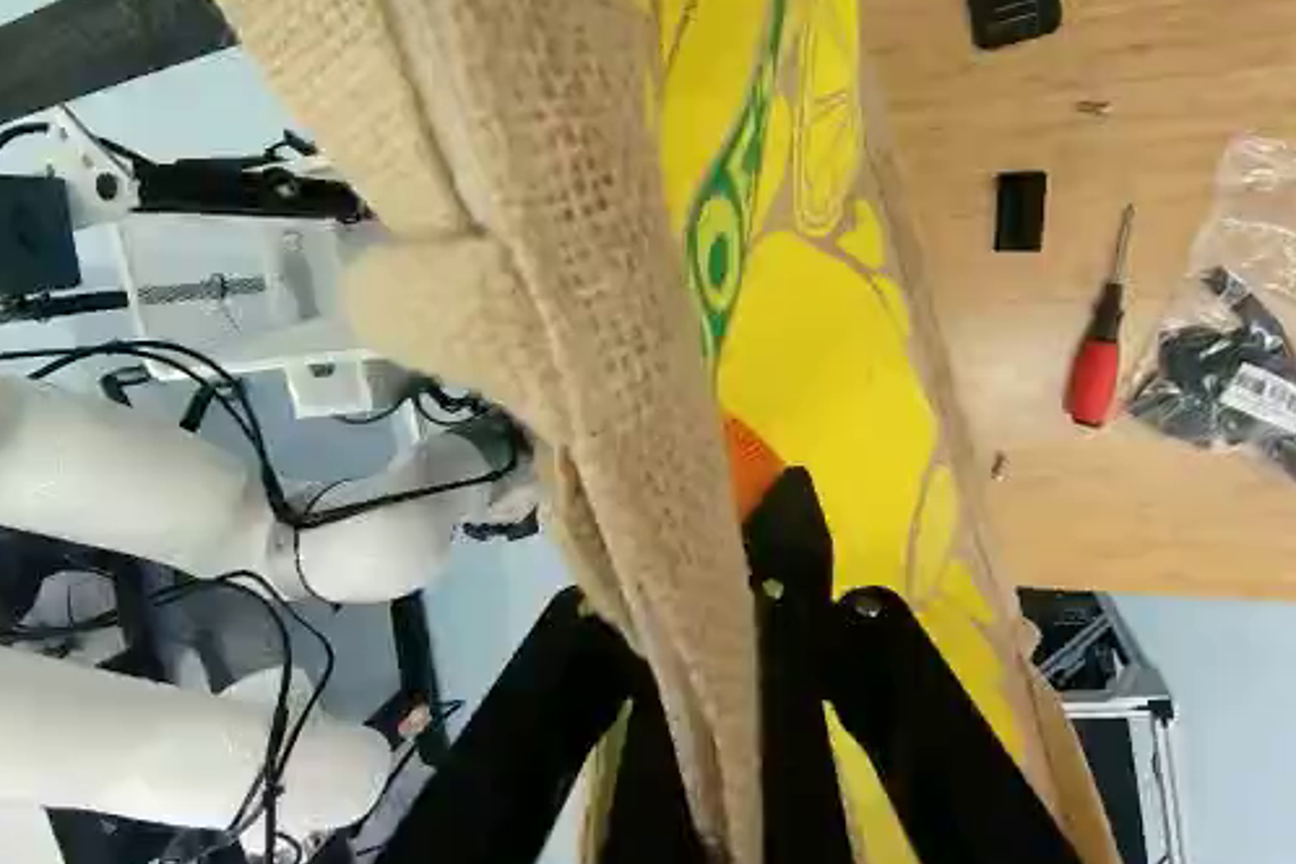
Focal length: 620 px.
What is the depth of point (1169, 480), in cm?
50.3
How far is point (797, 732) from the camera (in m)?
0.10
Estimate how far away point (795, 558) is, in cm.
14.0
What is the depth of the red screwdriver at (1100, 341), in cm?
48.4
